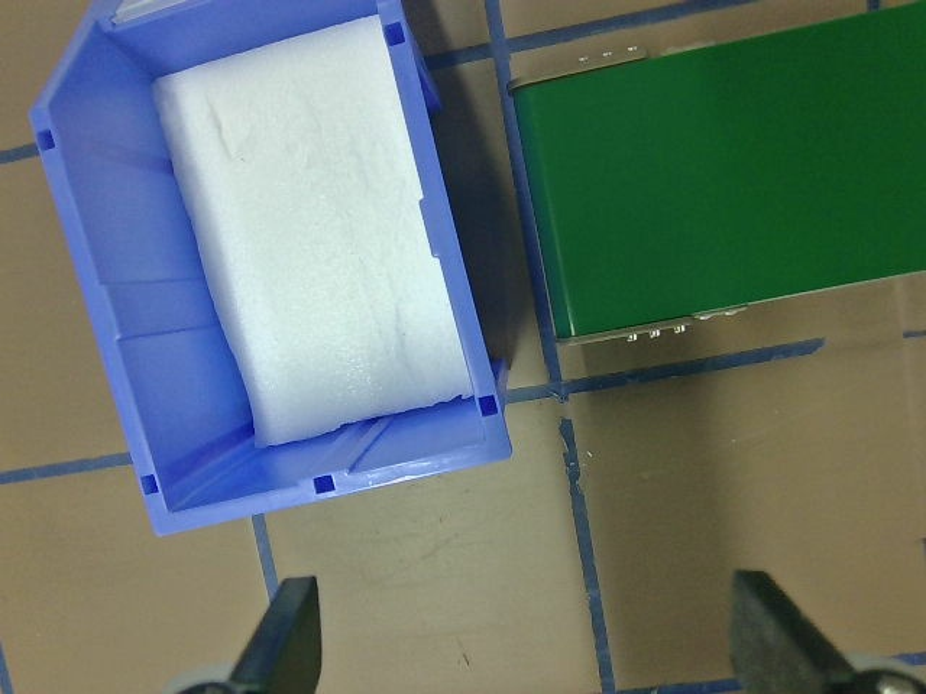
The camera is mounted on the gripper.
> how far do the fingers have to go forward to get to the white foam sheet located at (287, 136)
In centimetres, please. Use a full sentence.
To be level with the white foam sheet located at (287, 136), the gripper must still advance 30.0 centimetres.
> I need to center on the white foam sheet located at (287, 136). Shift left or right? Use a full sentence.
Aligning the TCP with the white foam sheet located at (287, 136) requires a shift to the left.
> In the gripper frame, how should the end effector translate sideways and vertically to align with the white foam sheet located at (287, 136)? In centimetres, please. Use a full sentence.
In the gripper frame, pointing the fingers straight at the white foam sheet located at (287, 136) calls for a shift of 13.3 centimetres to the left and 16.5 centimetres up.
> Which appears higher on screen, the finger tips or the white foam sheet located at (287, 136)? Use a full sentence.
The white foam sheet located at (287, 136) is higher in the photo.
